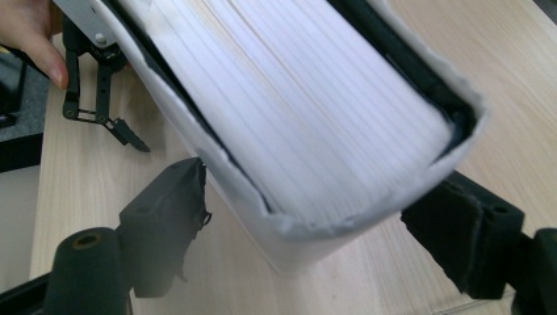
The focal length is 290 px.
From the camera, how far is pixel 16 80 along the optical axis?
3.899ft

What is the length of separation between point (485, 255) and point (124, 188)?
27.4 cm

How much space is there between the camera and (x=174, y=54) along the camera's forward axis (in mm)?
109

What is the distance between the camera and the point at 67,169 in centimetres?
27.0

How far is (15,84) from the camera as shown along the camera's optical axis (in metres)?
1.18

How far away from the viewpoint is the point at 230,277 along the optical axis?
0.756 feet

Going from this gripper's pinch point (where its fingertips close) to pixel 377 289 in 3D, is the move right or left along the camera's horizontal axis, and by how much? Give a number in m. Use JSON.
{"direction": "right", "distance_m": 0.070}

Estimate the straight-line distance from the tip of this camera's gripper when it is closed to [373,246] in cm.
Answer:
16.1

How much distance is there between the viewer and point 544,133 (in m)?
0.28

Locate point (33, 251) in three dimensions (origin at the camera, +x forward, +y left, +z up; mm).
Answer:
(239, 206, -80)

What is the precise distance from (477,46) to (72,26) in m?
0.41

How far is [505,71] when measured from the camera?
0.32 meters

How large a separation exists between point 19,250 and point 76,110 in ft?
0.67

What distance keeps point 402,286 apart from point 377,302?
2.4cm

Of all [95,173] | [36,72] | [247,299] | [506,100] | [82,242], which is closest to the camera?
[82,242]

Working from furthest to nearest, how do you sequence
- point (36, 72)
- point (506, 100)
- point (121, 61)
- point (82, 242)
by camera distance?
point (36, 72) → point (506, 100) → point (121, 61) → point (82, 242)

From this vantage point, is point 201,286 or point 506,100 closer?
point 201,286

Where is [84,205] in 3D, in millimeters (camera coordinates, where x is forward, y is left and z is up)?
(256, 175, -44)

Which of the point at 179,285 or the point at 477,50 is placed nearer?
the point at 179,285

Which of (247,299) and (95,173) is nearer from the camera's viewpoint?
(247,299)

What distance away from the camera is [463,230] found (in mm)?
73

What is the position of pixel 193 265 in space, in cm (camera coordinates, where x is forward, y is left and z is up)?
(23.5, 6.9, -9.0)

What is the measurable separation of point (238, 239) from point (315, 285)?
7.3 cm

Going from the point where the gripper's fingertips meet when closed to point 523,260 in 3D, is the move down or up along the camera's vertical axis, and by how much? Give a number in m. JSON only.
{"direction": "down", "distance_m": 0.017}

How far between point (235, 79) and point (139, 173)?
20.2cm

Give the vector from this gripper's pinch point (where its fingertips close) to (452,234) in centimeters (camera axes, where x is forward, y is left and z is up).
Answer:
(-3.5, -3.9, -1.4)

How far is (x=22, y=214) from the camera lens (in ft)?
1.06
